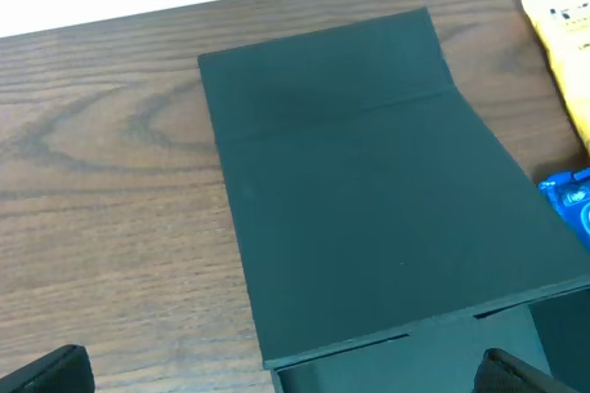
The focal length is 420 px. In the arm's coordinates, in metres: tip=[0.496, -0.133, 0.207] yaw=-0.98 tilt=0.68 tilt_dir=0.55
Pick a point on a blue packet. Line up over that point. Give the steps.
Blue packet: at (588, 193)
Spot straight below the gripper: (267, 340)
Error right in the picture: about 0.227 m
Error up in the picture: about 0.101 m
Picture right, in the arm's axes = (cos(yaw), sin(yaw)) = (cos(-0.98), sin(-0.98)) = (0.557, -0.830)
Picture up, in the arm's axes = (-sin(yaw), cos(yaw)) = (0.830, 0.557)
Move = error right * picture right + error up * picture up = 0.227 * (0.557, -0.830) + 0.101 * (0.830, 0.557) = (0.210, -0.132) m
Goal = tip + move = (0.496, -0.133) + (0.210, -0.132) = (0.706, -0.265) m
Length of the move = sqrt(0.210^2 + (-0.132)^2) = 0.248 m
Lined up before moving (within 0.02 m)? 0.248 >= 0.02, so no
